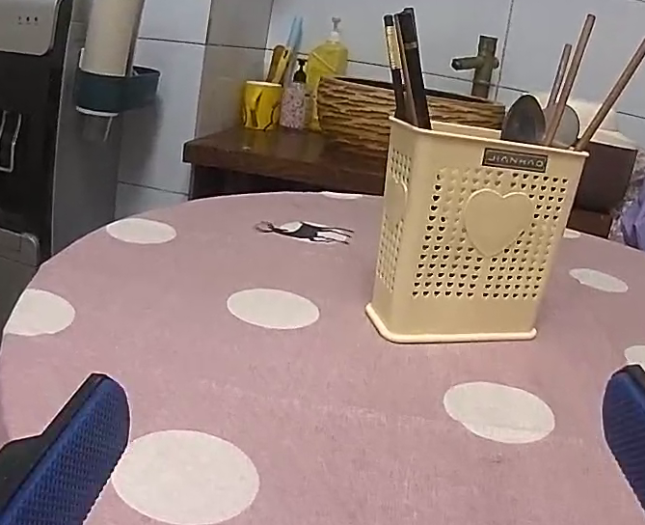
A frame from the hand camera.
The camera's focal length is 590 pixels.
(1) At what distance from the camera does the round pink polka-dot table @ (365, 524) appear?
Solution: 25.0 cm
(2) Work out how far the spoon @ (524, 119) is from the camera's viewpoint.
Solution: 43.9 cm
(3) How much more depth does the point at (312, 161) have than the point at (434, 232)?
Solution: 64.0 cm
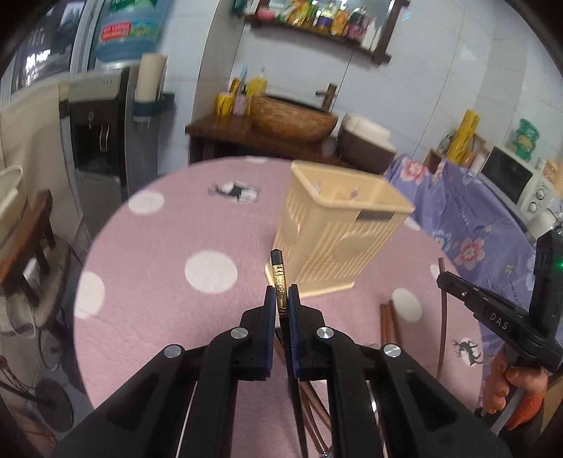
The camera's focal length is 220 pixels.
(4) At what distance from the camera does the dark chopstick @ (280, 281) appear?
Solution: 13.0 cm
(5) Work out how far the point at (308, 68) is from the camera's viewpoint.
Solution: 87.6 cm
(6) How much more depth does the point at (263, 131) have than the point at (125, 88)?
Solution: 38.1 cm
